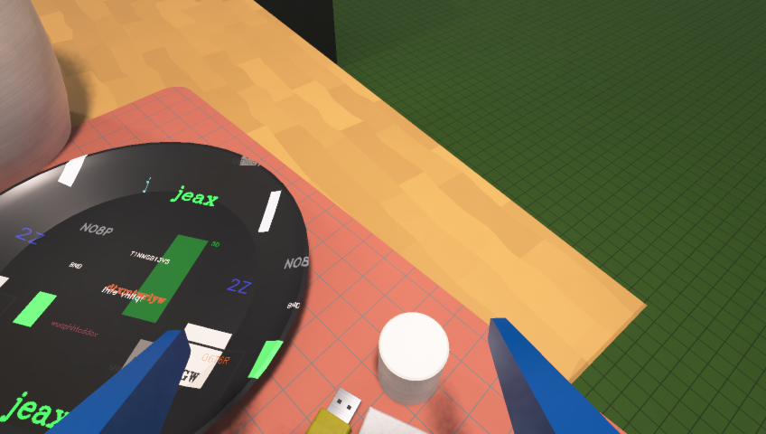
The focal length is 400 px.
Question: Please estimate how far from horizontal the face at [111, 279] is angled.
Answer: ~0 degrees

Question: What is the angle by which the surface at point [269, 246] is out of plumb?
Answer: ~63 degrees

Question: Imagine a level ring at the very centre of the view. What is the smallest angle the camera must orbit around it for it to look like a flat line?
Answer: ~50 degrees

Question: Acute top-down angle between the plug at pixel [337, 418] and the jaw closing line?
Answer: ~59 degrees

